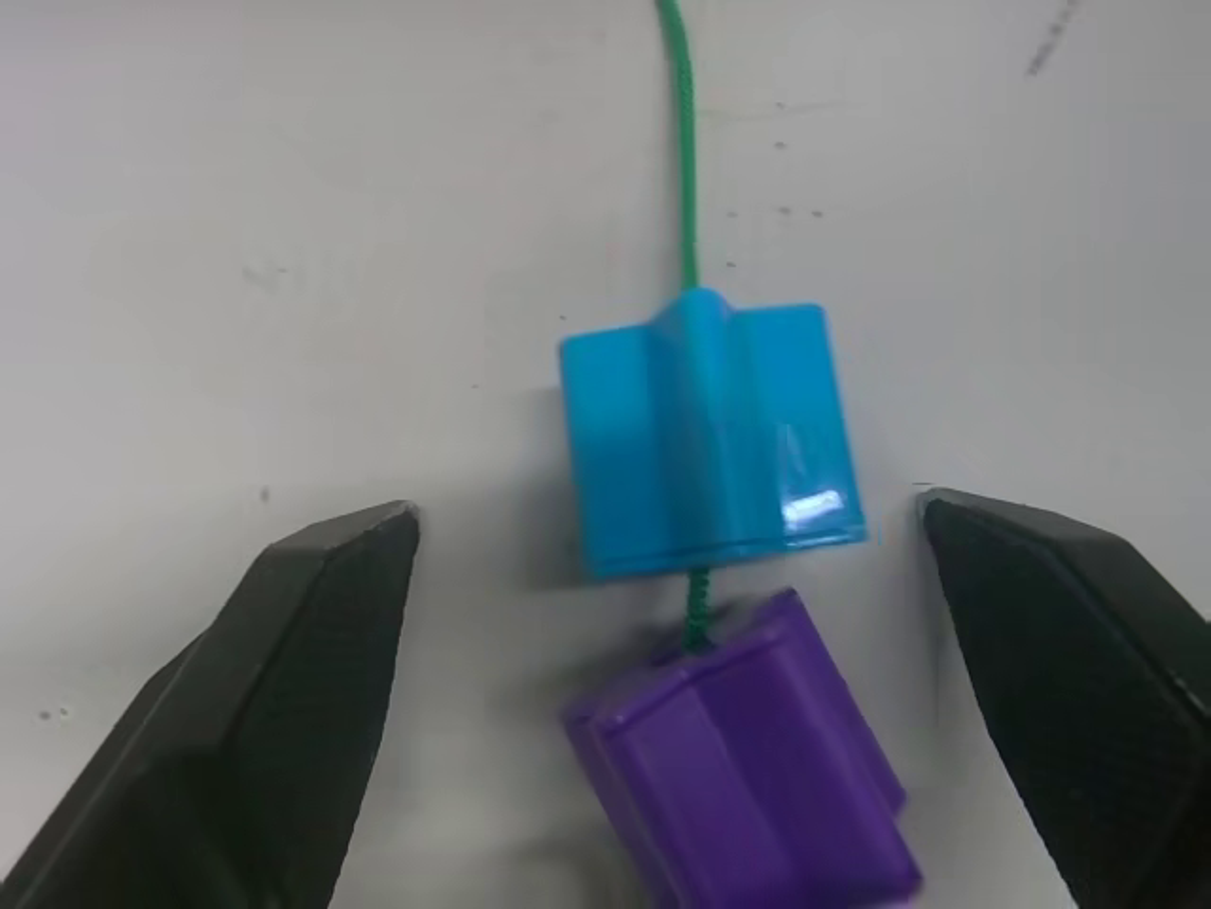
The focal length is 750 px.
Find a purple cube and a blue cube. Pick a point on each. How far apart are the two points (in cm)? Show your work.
Purple cube: pixel (750, 777), depth ≈ 7.7 cm
Blue cube: pixel (712, 434), depth ≈ 8.2 cm
Gap across the image ≈ 3.6 cm
Depth gap = 8.2 - 7.7 = 0.5 cm
Straight-line distance = sqrt(gap across the image^2 + depth gap^2) = sqrt(3.6^2 + 0.5^2) = 3.6 cm
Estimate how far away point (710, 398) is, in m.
0.082
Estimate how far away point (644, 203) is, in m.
0.114
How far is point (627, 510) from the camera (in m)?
0.087
